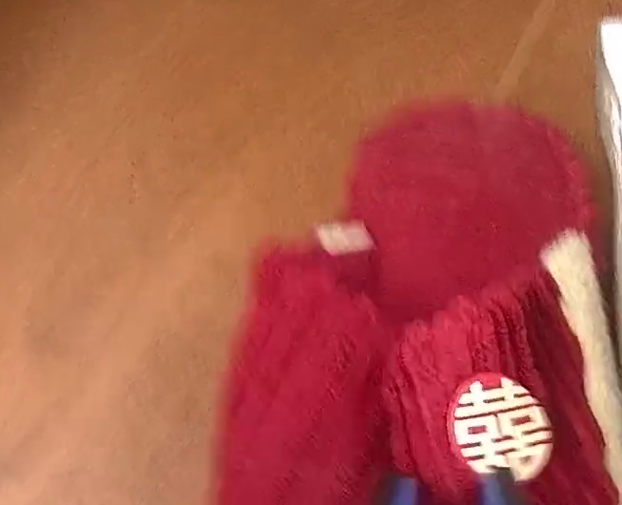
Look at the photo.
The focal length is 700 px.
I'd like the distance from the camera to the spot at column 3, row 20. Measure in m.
0.494 m.
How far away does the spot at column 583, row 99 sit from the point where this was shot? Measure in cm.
34.9 cm.
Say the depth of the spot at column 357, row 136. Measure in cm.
34.4 cm.
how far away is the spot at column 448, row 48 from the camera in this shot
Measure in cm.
38.9 cm.
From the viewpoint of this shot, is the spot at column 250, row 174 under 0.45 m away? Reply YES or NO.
YES.
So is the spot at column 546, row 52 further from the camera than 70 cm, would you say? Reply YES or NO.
NO.
